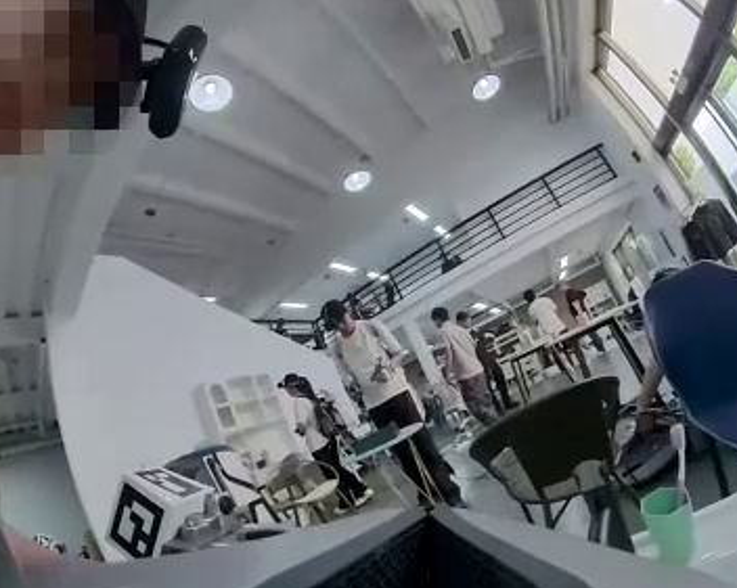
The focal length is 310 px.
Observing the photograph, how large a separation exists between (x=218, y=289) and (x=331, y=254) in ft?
8.906

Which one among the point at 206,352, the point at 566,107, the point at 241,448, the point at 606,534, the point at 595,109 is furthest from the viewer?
the point at 566,107

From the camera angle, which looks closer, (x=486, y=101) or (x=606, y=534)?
(x=606, y=534)

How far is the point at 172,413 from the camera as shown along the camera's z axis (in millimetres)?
2802

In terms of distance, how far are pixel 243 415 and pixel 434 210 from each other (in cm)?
497.1

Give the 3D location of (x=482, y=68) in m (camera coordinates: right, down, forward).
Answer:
(1.639, -3.731, 4.519)

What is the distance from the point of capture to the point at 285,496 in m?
2.339

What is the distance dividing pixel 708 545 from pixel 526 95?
21.820ft

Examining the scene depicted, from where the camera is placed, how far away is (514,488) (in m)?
0.797

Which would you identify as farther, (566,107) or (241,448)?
(566,107)

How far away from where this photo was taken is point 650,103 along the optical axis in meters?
3.204

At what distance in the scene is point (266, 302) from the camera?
7.334 meters

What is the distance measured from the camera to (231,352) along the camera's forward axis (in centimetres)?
398.9

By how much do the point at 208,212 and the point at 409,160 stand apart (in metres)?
3.724

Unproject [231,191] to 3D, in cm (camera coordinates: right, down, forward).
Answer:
(-241.9, -182.5, 558.7)

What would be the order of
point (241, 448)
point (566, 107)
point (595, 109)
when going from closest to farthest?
1. point (241, 448)
2. point (595, 109)
3. point (566, 107)

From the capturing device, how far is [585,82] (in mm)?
4213

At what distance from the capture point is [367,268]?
689.7 centimetres

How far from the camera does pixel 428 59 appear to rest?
433.0 cm

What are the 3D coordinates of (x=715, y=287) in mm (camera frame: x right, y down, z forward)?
(984, -72, 595)

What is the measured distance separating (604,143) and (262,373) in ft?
22.466

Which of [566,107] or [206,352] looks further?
[566,107]

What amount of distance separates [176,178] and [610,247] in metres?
8.017
